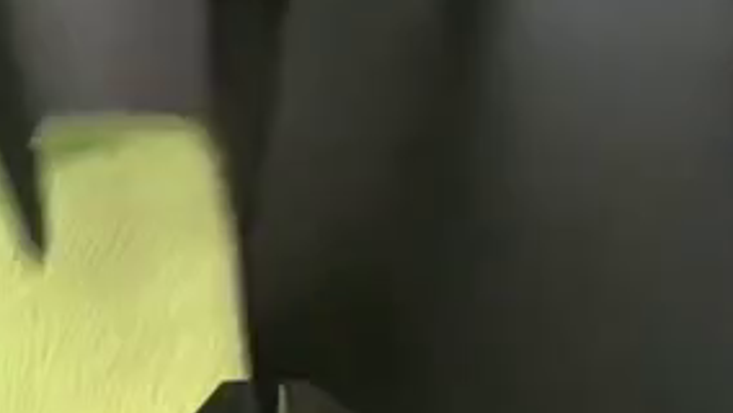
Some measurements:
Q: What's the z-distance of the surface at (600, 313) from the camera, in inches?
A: It's about 9.3 inches away.
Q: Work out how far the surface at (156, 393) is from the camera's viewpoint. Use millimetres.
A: Estimated at 200 millimetres.
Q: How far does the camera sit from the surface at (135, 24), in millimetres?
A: I'd say 313 millimetres.
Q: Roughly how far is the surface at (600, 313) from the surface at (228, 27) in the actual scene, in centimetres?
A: Straight line: 13.2 centimetres.
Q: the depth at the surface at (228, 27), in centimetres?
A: The depth is 16.1 centimetres.
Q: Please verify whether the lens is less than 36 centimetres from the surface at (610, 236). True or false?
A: True.
